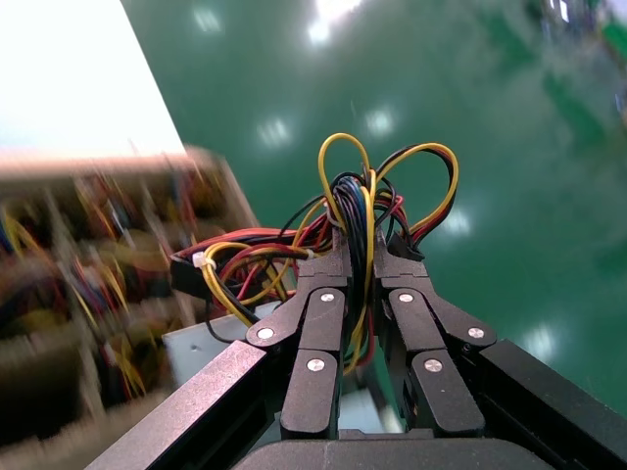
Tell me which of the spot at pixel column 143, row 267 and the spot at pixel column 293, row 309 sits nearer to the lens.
spot at pixel column 293, row 309
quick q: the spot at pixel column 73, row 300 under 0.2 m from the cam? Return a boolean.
false
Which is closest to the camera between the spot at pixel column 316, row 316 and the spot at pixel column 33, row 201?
spot at pixel column 316, row 316
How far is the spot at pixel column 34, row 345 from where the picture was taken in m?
0.362
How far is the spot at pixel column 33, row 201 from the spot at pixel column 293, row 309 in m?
0.416
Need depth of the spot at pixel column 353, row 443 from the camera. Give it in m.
0.064
